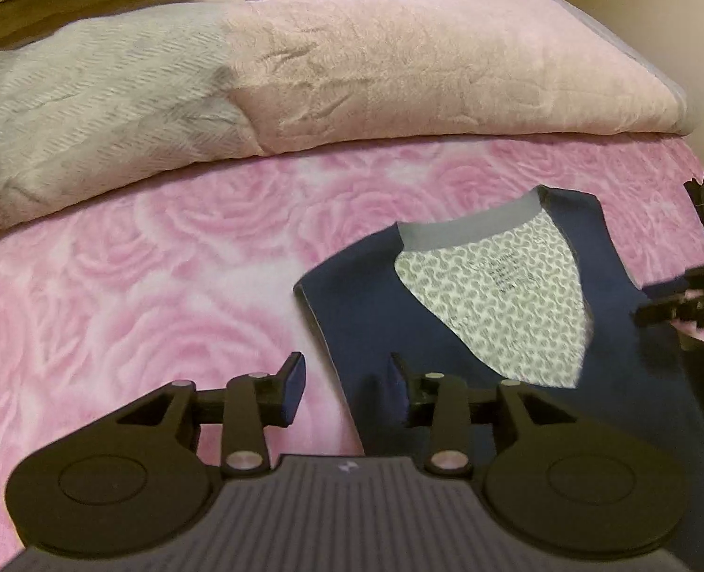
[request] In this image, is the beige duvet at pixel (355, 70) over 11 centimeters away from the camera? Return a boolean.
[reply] True
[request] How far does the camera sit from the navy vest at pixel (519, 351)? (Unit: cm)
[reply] About 22.0 centimeters from the camera.
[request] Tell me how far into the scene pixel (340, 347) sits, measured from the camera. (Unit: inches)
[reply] Somewhere near 7.5 inches.
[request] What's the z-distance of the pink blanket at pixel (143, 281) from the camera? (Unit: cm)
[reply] Looks like 20.2 centimeters.
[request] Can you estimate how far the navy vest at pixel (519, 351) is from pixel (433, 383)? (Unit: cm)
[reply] Roughly 15.1 centimeters.
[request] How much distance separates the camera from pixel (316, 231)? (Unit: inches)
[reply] Its depth is about 9.4 inches.
